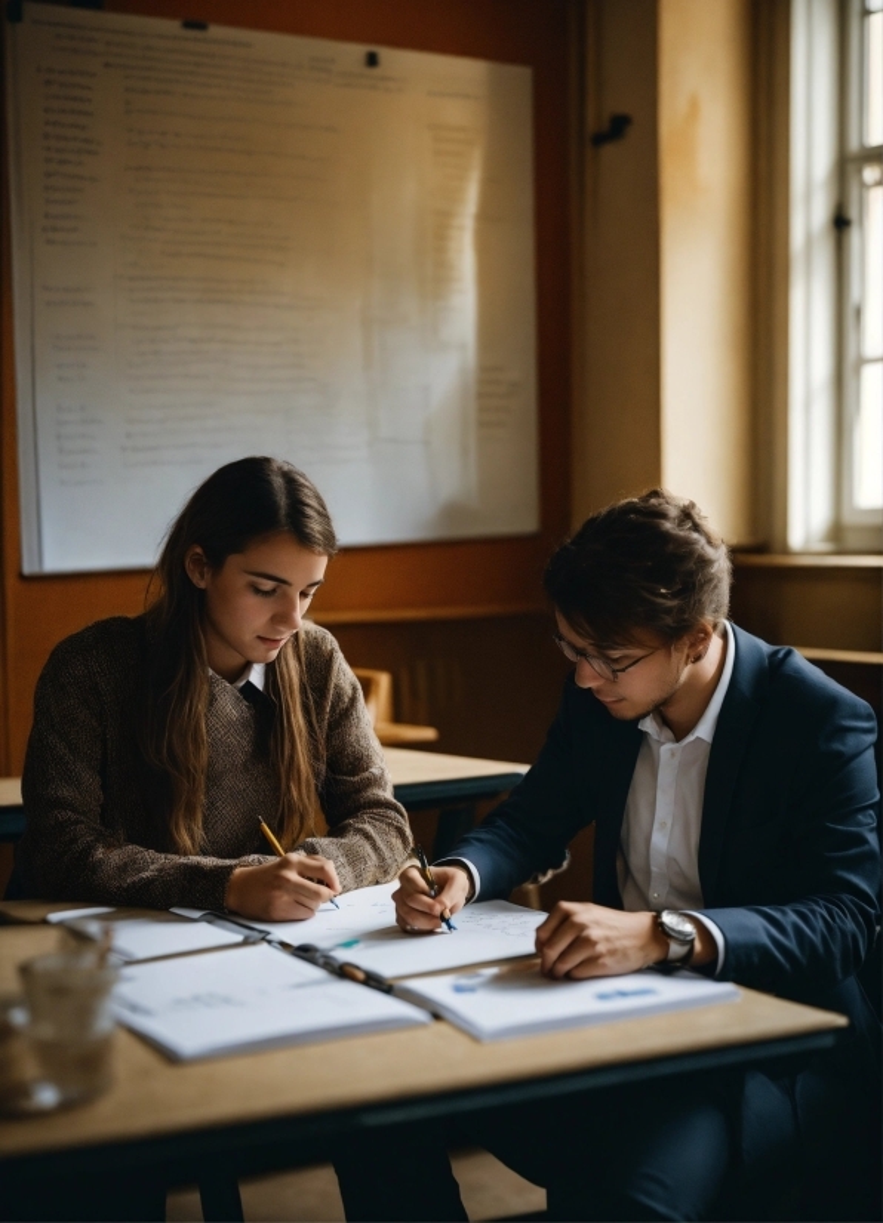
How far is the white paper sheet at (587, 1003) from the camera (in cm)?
135.5
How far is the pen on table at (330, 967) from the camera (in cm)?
148.8
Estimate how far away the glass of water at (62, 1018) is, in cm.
111.2
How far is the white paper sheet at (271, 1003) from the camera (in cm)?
133.6
